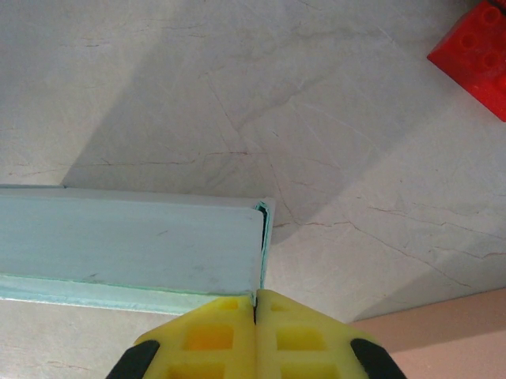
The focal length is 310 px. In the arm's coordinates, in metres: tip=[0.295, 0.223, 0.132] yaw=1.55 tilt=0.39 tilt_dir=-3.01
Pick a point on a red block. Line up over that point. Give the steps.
Red block: at (470, 54)
Where the gripper would land: (264, 230)
Offset right in the image ≈ 0.116 m
Offset up in the image ≈ 0.102 m
Image right, in the arm's axes = (cos(yaw), sin(yaw)) = (cos(1.55), sin(1.55)) = (0.021, 1.000)
Image up, in the arm's axes = (-sin(yaw), cos(yaw)) = (-1.000, 0.021)
Move = offset right × image right + offset up × image up = 0.116 × (0.021, 1.000) + 0.102 × (-1.000, 0.021) = (-0.100, 0.118) m
New position = tip + move = (0.295, 0.223) + (-0.100, 0.118) = (0.195, 0.341) m
Length of the move = √((-0.100)² + 0.118²) = 0.155 m
Lined up before the move (within 0.02 m)? 0.155 ≥ 0.02, so no
